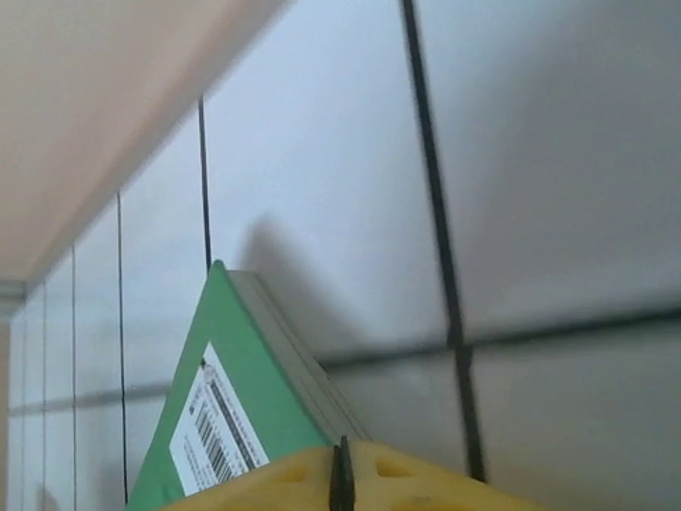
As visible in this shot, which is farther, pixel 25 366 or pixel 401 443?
pixel 25 366

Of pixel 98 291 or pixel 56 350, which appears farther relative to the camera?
pixel 56 350

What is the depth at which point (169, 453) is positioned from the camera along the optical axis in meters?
0.16

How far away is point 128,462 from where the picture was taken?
239mm

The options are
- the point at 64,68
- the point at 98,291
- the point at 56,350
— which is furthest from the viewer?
the point at 56,350

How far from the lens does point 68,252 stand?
14.02 inches

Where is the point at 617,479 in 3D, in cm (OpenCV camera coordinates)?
(3.8, 3.1, 7.4)

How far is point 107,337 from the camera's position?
274mm

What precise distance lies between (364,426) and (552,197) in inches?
2.42

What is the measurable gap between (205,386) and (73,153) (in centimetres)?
21.0

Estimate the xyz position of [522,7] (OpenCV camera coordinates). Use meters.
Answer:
(0.030, -0.041, 0.091)

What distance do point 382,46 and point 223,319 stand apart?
0.249 ft

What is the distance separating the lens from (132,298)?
245mm

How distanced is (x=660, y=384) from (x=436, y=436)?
4.1 cm

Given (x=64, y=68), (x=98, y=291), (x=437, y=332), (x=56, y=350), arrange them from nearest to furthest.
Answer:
1. (x=437, y=332)
2. (x=64, y=68)
3. (x=98, y=291)
4. (x=56, y=350)

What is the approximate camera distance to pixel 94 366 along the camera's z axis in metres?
0.29

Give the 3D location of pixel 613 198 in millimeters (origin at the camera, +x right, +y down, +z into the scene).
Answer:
(38, -8, 78)

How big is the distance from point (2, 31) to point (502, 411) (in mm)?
220

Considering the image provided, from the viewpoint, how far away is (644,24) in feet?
0.25

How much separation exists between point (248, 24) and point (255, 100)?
0.03m

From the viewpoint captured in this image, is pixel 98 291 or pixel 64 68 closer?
pixel 64 68

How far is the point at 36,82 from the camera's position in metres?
0.24

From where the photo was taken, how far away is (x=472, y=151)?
0.10 meters
